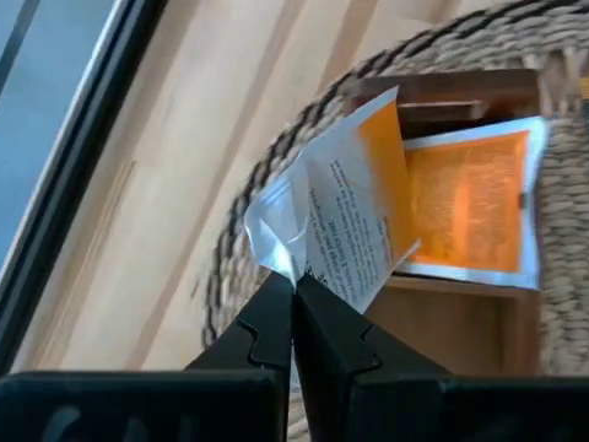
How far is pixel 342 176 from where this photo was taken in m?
0.11

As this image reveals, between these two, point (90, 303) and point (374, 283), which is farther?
point (90, 303)

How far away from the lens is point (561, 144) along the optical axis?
0.656 ft

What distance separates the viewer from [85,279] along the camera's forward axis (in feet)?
0.84

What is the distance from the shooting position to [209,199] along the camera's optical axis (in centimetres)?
24.2

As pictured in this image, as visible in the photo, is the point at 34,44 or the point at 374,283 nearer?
the point at 374,283

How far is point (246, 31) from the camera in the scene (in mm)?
250

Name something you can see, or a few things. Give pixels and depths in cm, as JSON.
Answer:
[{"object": "orange-and-white tea sachet", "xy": [351, 203], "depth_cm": 11.0}]

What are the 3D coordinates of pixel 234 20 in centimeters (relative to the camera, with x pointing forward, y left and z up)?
(25.3, 3.9, 12.9)

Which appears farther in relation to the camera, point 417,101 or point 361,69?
point 361,69

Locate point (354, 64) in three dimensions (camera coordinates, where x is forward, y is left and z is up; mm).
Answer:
(231, -33, 89)

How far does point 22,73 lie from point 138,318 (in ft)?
5.73

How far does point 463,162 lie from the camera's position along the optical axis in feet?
0.55

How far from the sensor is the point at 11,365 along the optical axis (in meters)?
0.26

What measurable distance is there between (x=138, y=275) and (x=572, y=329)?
9.23 inches

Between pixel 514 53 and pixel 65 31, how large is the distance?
1736 millimetres

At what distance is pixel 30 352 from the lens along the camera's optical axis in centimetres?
26.0

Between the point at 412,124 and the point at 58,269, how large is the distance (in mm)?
244
